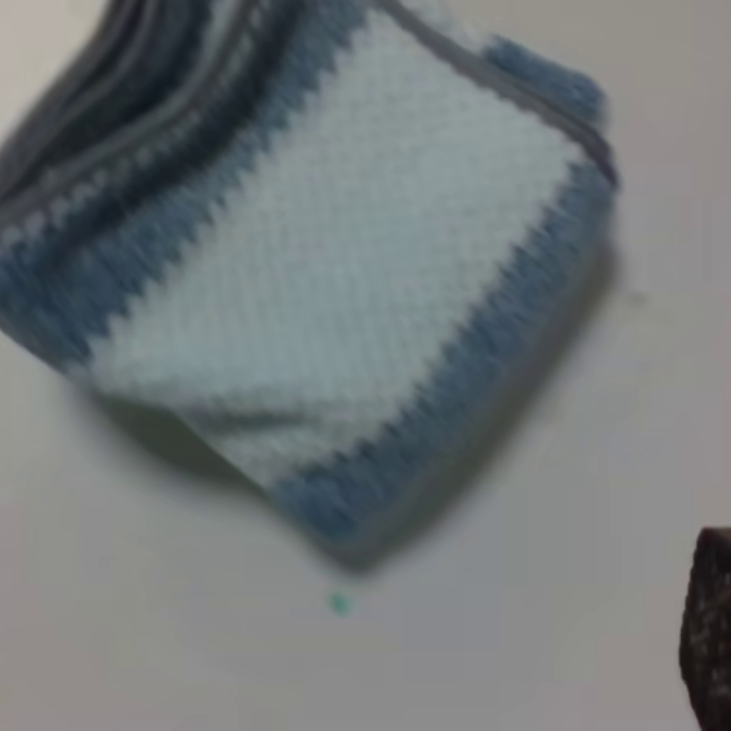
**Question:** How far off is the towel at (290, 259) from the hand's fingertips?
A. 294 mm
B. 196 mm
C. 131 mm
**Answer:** B

